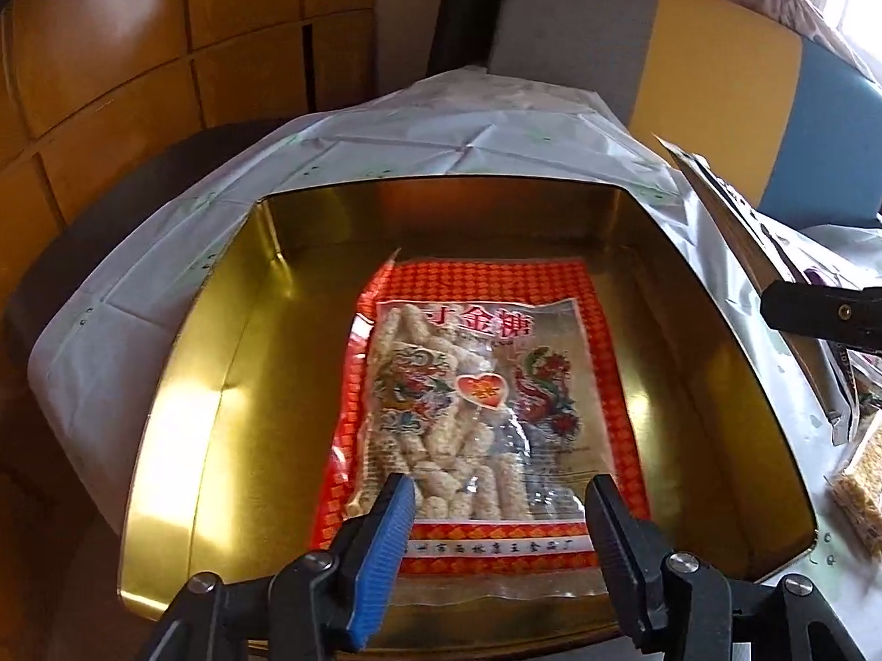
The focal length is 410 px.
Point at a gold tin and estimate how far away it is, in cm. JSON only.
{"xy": [215, 415], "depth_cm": 18.8}
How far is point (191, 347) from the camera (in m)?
0.17
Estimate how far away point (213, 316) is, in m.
0.19
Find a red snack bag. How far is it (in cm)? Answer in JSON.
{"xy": [481, 375], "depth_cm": 20.2}
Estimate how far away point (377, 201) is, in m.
0.27
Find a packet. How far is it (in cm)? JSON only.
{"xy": [754, 229], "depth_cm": 14.8}
